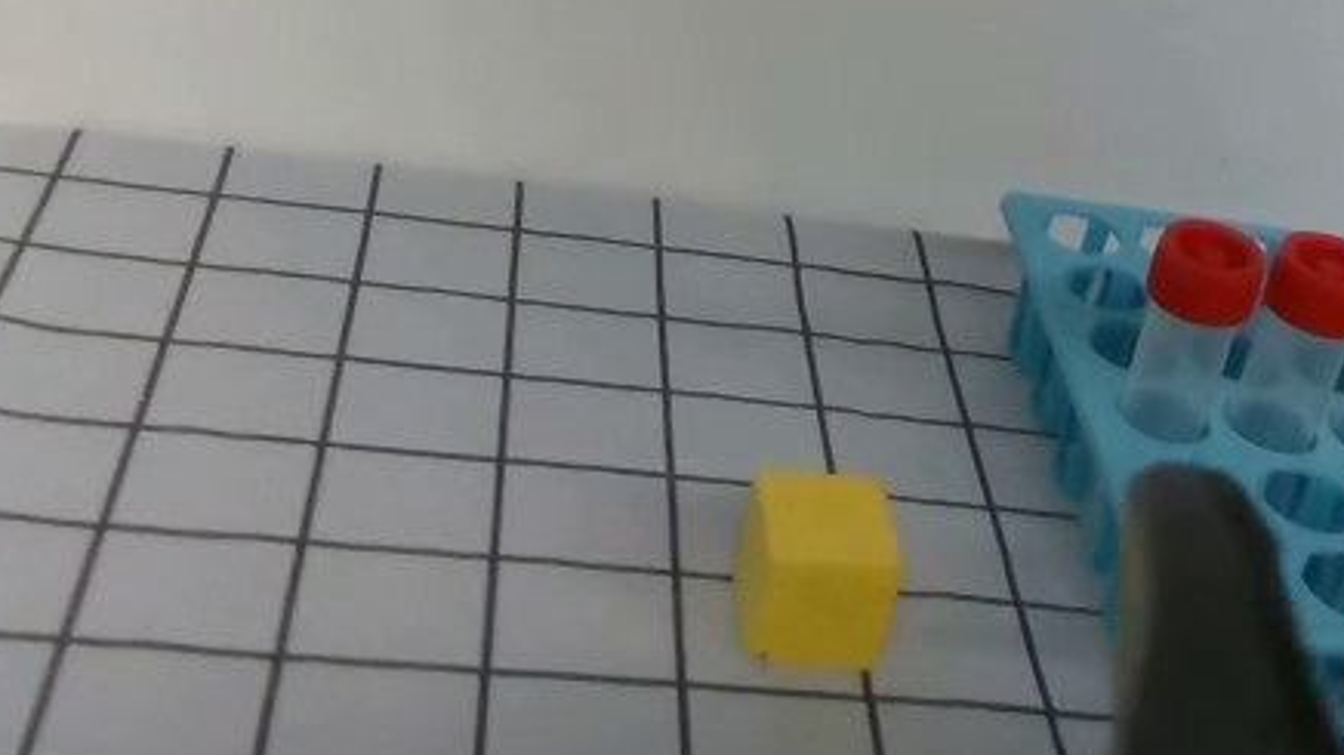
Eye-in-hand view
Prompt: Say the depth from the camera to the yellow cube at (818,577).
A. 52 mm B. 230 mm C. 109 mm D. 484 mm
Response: D

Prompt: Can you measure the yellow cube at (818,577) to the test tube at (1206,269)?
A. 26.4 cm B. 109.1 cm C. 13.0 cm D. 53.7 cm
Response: C

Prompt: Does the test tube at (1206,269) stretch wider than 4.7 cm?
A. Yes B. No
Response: B

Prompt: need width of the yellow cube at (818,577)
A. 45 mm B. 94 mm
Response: A

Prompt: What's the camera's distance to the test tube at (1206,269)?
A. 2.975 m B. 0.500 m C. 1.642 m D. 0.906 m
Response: B

